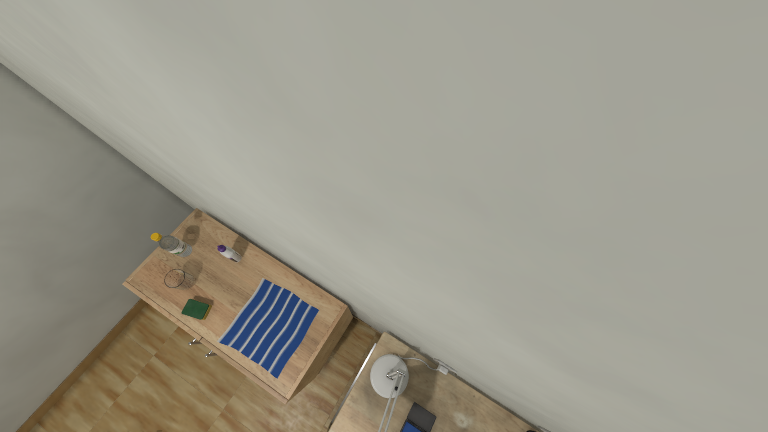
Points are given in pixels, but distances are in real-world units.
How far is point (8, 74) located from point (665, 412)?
5.753 ft

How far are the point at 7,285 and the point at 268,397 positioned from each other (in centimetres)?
138.9

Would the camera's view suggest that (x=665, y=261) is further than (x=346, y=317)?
No

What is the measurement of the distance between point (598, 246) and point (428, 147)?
0.087 m

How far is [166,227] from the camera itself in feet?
6.000

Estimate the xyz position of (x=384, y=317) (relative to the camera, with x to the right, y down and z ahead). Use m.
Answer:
(0.002, 0.332, 0.929)

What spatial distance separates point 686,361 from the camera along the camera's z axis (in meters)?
0.164

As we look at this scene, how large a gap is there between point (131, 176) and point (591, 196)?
1943mm

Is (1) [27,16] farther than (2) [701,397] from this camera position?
Yes

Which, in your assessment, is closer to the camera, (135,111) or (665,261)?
(665,261)

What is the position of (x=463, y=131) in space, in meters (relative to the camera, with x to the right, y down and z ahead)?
(0.032, -0.034, 0.114)

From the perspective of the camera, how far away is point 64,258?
1.381m

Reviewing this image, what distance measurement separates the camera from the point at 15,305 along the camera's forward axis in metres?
1.299

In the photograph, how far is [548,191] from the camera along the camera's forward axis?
11.5 cm

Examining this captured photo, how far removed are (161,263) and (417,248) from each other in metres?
1.495

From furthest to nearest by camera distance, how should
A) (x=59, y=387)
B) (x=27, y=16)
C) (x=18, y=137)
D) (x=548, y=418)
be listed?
(x=59, y=387), (x=18, y=137), (x=548, y=418), (x=27, y=16)

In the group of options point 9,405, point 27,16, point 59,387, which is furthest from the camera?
point 59,387

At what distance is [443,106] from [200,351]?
94.89 inches

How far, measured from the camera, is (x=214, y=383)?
6.098ft

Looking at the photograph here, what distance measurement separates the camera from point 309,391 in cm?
187.9

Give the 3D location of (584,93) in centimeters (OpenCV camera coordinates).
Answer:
(5.6, -3.4, 7.9)

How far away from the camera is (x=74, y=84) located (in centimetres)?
50.6

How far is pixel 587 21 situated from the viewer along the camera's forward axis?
0.067 metres
